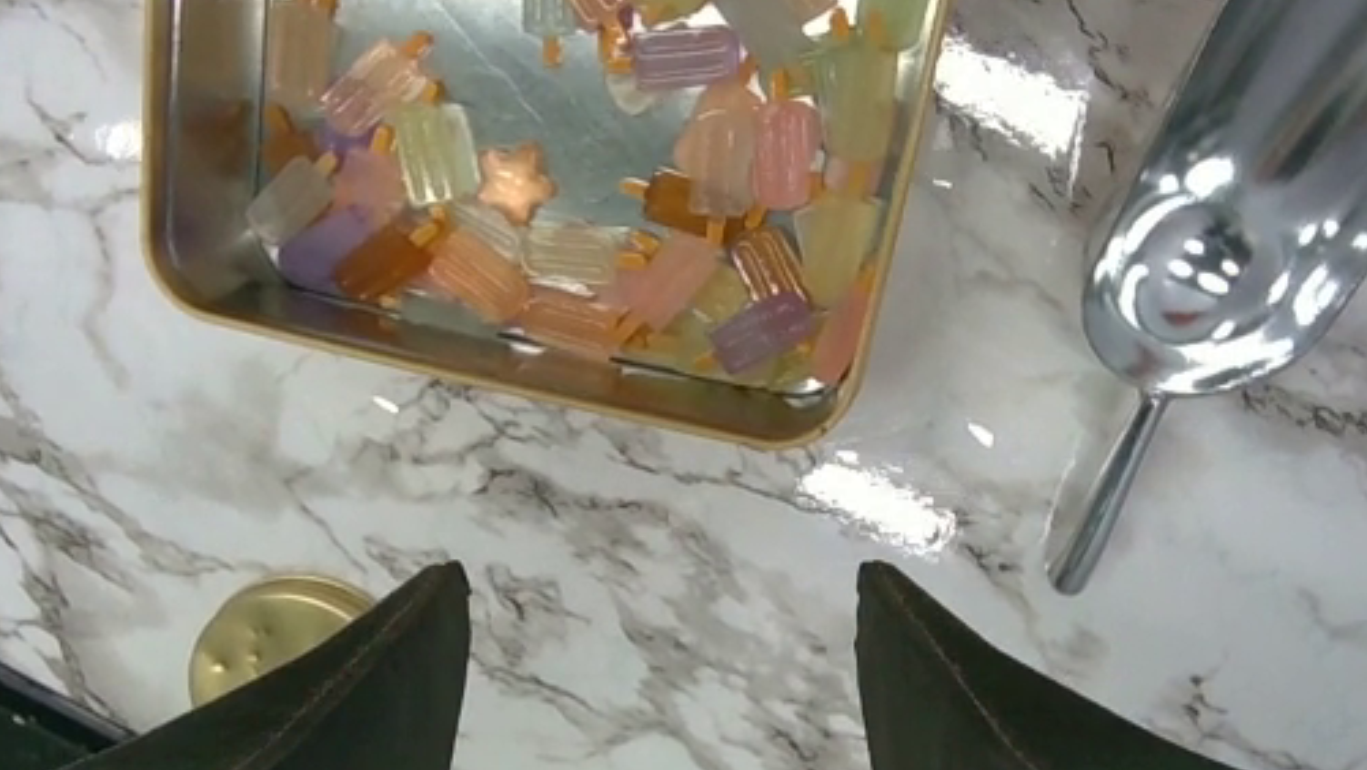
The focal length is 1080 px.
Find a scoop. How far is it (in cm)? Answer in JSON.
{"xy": [1324, 96], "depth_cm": 21.8}
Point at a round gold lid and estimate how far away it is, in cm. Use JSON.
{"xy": [268, 623], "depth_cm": 34.9}
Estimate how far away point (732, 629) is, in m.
0.333
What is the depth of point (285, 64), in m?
0.293
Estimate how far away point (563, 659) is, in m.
0.346
